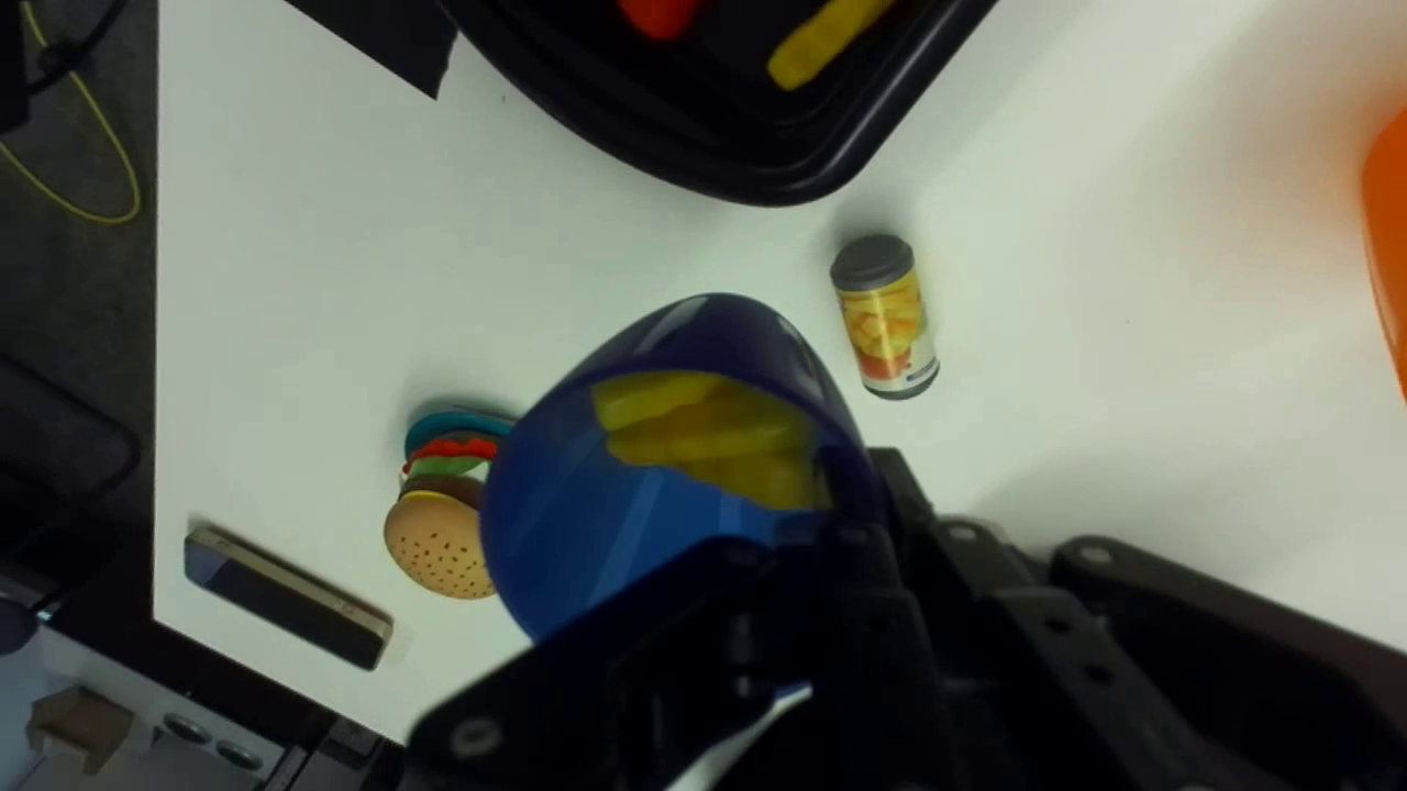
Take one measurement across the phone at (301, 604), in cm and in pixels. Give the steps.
Actual span: about 14.6 cm
Endpoints: (184, 544), (385, 647)
Span in the image = sqrt((385 - 184)^2 + (647 - 544)^2) = 226 px
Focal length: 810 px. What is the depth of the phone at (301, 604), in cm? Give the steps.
Depth = focal length * actual span / span in the image = 810 * 14.6 / 226 = 52.3 cm
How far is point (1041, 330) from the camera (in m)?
0.281
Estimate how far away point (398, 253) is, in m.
0.334
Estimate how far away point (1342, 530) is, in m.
0.303
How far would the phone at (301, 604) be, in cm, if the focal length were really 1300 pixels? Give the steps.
Depth = focal length * actual span / span in the image = 1300 * 14.6 / 226 = 84.0 cm
